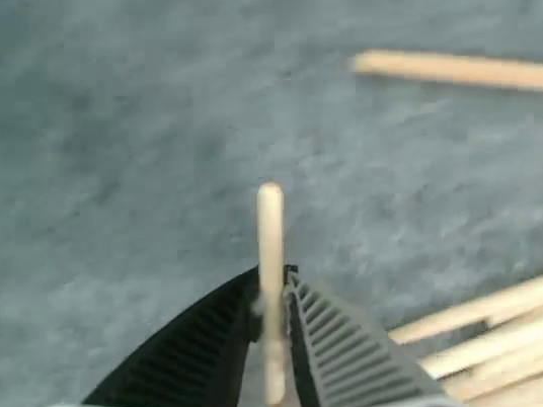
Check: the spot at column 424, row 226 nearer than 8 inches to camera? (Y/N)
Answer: Y
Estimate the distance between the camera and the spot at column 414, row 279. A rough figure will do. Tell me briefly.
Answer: Depth: 6 inches.
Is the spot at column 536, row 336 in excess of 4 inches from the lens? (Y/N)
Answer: Y
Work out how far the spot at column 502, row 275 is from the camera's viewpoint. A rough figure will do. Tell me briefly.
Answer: It's roughly 6 inches from the lens.
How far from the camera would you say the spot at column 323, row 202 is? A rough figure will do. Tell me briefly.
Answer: Approximately 6 inches.
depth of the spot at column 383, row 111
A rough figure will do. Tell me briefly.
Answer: Roughly 5 inches from the viewpoint.
